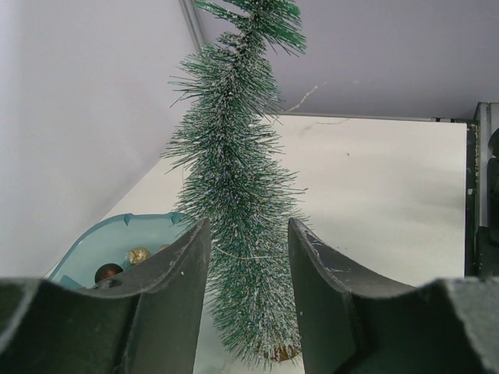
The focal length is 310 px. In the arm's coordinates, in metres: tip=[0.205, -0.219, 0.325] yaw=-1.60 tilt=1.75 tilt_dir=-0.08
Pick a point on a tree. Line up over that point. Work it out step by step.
Tree: pixel (236, 186)
Spot straight below the gripper: below the image
Gap right in the image ≈ -0.023 m
Gap up in the image ≈ 0.095 m
Image right, in the arm's axes = (cos(yaw), sin(yaw)) = (cos(-1.60), sin(-1.60)) = (-0.029, -1.000)
Image up, in the arm's axes = (-sin(yaw), cos(yaw)) = (1.000, -0.029)
Move = gap right · image right + gap up · image up = -0.023 · (-0.029, -1.000) + 0.095 · (1.000, -0.029) = (0.096, 0.020) m
Target = tip + move = (0.205, -0.219) + (0.096, 0.020) = (0.301, -0.199) m
Distance to move = √(0.096² + 0.020²) = 0.098 m
Lined up before the move (within 0.02 m)? 0.098 ≥ 0.02, so no
